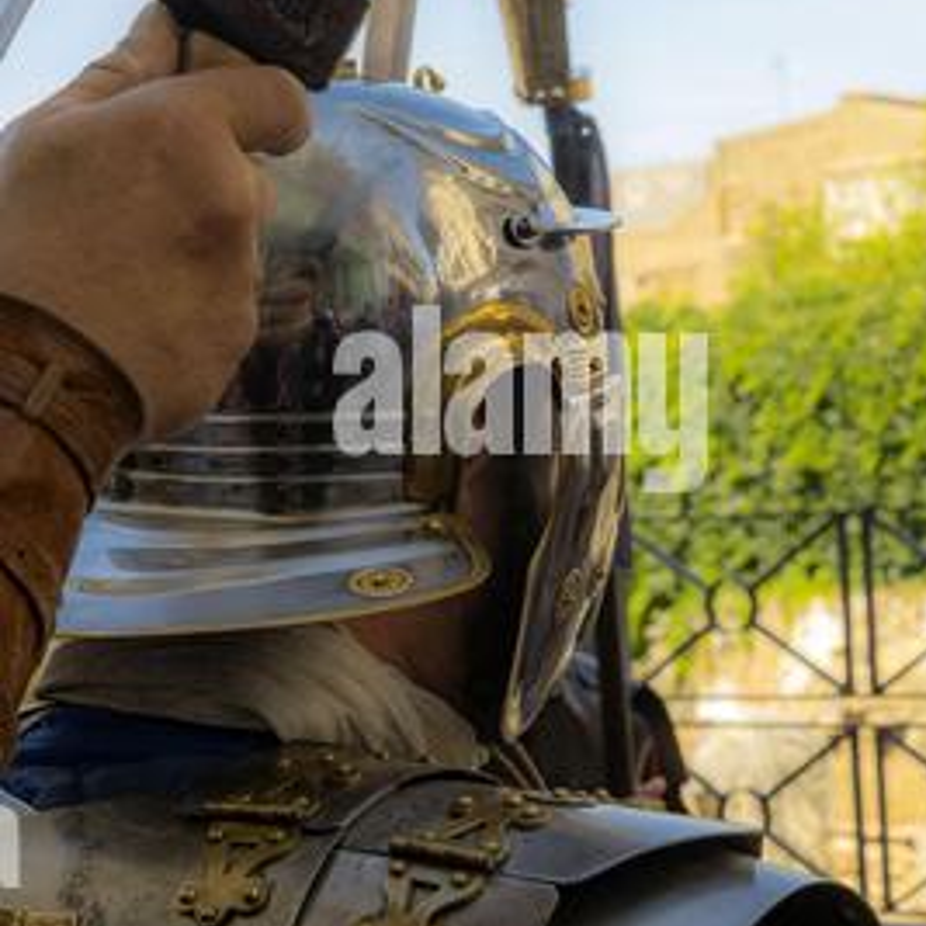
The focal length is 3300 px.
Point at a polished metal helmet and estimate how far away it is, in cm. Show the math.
Position in the image: (379, 508)
Opposite edges: (275, 626), (511, 133)
Size in pixels = sqrt((511 - 275)^2 + (626 - 133)^2) = 547 px
True size: about 23.7 cm
Distance = focal length * true size / size in pixels = 3300 * 23.7 / 547 = 143.0 cm
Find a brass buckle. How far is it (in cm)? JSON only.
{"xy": [442, 879], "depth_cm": 134.0}
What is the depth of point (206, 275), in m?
1.28
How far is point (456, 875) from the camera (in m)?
1.34
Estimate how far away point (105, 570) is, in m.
1.42
